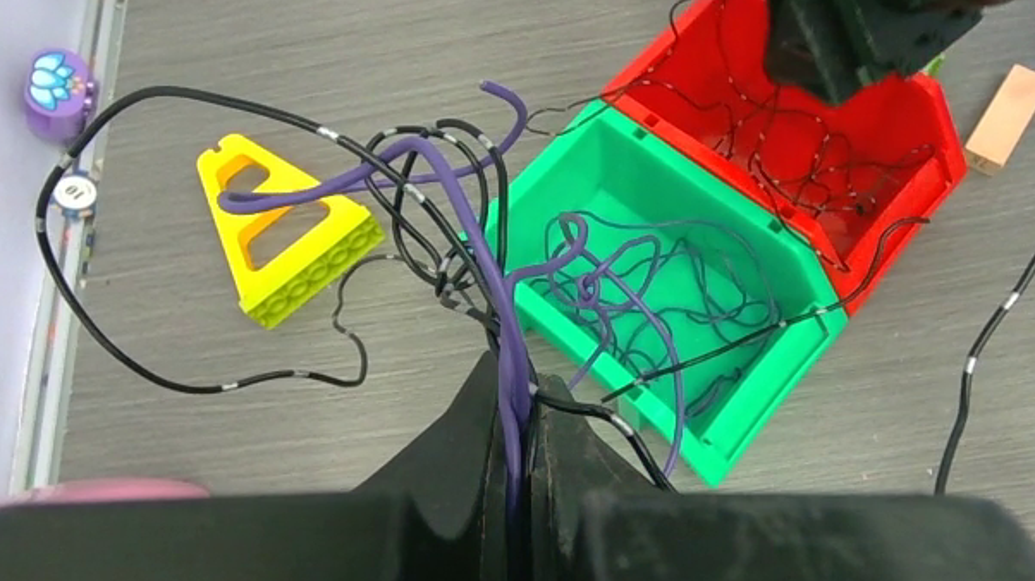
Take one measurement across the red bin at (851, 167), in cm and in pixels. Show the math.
Actual span ~ 17.4 cm
Edge pixels: (683, 12), (913, 216)
Apparent span = sqrt((913 - 683)**2 + (216 - 12)**2) = 307 px
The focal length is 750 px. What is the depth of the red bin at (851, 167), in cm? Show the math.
Distance = focal length * actual span / apparent span = 750 * 17.4 / 307 = 42.5 cm
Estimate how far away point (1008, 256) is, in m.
0.438
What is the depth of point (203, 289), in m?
0.487
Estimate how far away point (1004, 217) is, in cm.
44.7
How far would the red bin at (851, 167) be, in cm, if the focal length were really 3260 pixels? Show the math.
Distance = focal length * actual span / apparent span = 3260 * 17.4 / 307 = 184.8 cm
